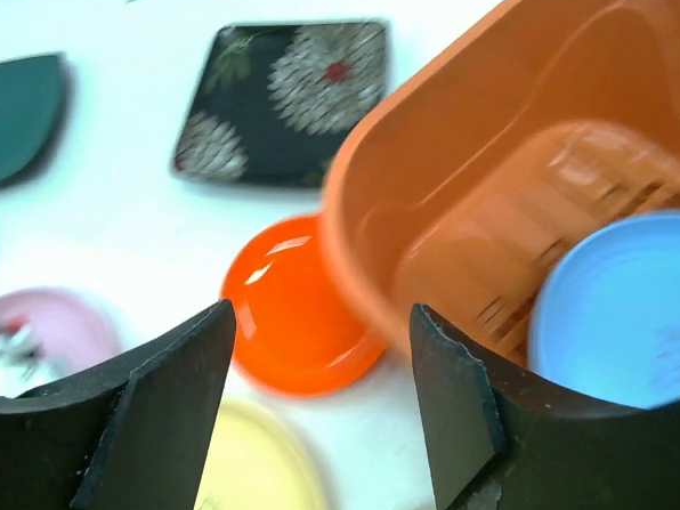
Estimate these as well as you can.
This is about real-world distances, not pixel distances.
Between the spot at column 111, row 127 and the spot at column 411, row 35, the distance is 13.6 in.
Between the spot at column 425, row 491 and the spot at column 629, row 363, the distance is 6.2 in.
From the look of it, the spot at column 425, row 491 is 12.0 in from the camera.
